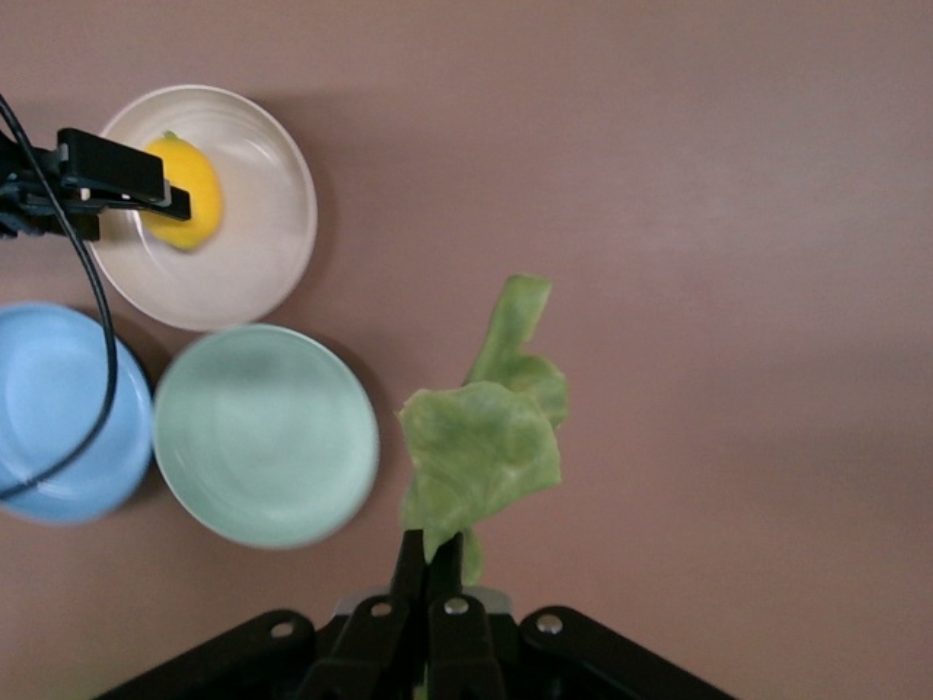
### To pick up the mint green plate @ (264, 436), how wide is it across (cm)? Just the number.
19.6

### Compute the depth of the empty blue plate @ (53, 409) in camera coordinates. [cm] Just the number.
51.2

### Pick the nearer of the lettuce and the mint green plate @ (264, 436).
lettuce

